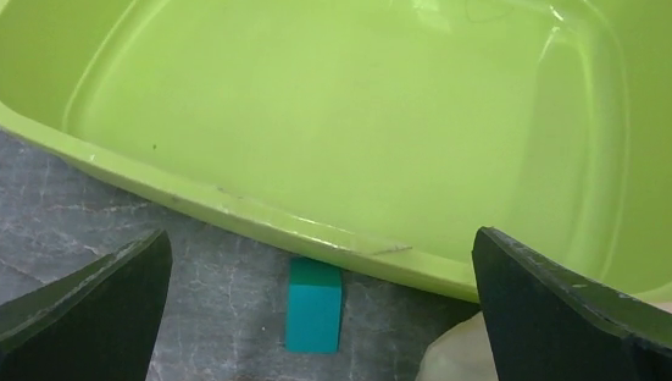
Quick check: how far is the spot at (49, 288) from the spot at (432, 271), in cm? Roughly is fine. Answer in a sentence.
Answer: The actual distance between the spot at (49, 288) and the spot at (432, 271) is close to 13 centimeters.
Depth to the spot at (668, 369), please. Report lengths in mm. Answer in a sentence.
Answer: In camera coordinates, the spot at (668, 369) has a depth of 67 millimeters.
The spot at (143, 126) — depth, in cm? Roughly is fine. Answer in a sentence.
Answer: The spot at (143, 126) lies at roughly 31 centimeters from the camera.
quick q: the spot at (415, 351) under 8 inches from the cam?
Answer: No
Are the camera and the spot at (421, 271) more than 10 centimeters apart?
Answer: Yes
